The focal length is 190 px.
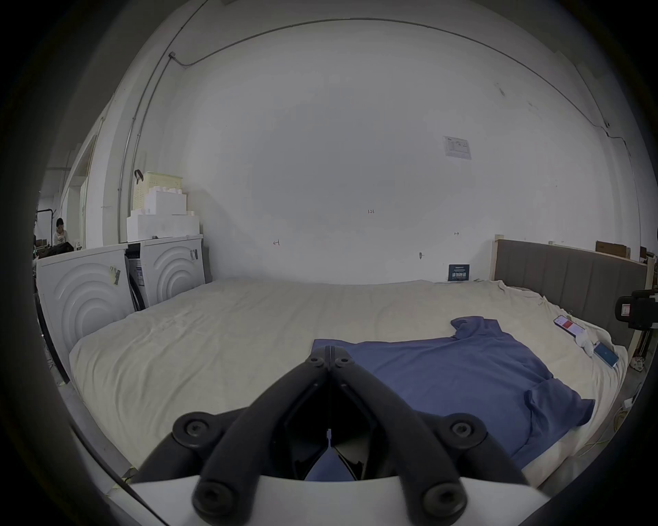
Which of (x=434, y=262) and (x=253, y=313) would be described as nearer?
(x=253, y=313)

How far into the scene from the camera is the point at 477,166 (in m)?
1.030

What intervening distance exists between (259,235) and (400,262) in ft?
3.248

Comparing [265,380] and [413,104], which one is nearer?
[265,380]

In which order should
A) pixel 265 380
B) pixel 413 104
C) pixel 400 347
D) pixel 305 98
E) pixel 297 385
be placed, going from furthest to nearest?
pixel 305 98 → pixel 413 104 → pixel 400 347 → pixel 265 380 → pixel 297 385

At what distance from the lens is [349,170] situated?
1.176 metres

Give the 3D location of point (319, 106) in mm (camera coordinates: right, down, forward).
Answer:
(-75, -1145, 1111)

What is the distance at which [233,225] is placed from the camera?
52.84 inches

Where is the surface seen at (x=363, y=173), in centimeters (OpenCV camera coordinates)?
(22.0, -58.7, 116.7)

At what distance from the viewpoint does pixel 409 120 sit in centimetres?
104.9

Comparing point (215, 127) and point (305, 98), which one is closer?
point (305, 98)

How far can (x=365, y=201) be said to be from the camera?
119.6 cm

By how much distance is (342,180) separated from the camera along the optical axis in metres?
1.193

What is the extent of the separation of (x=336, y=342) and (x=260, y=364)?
223mm

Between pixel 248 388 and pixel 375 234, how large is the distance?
3.602ft

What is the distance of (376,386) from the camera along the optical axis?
0.069m

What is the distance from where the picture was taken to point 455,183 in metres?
1.085

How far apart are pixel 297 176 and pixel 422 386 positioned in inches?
51.49

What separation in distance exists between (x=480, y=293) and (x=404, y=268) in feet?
1.713

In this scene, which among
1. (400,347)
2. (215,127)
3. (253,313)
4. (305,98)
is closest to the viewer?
(400,347)

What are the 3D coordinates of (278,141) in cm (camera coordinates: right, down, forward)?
(-36.7, -88.6, 119.7)

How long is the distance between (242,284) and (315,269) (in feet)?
1.626

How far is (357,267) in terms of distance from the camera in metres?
1.266
